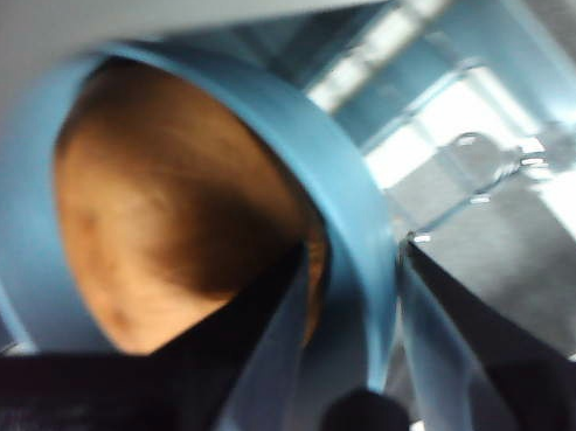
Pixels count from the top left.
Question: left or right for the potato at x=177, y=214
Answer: For the potato at x=177, y=214, it's left.

